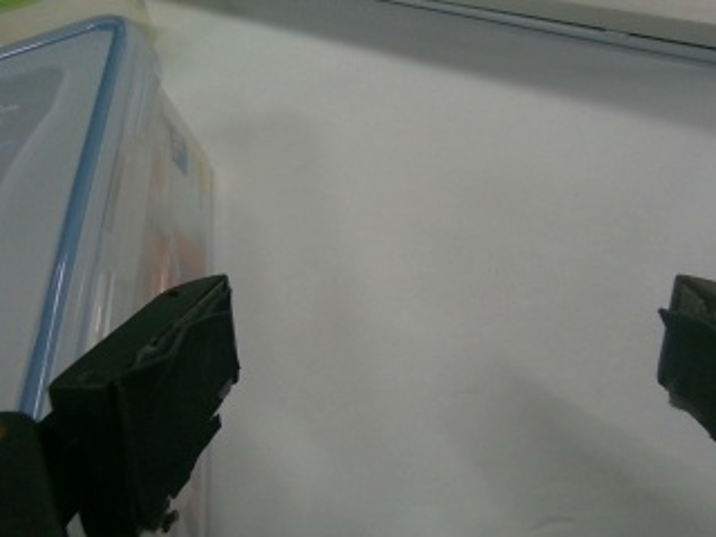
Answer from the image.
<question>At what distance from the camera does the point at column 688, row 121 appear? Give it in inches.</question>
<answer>6.8</answer>
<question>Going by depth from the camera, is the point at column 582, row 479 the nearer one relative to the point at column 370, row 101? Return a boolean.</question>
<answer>true</answer>
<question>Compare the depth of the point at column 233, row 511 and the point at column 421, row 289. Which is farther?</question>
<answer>point at column 421, row 289</answer>
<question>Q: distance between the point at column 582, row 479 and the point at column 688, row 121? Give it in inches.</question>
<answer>5.5</answer>
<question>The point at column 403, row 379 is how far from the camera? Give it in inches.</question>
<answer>5.8</answer>
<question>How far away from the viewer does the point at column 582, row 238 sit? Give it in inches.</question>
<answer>6.2</answer>
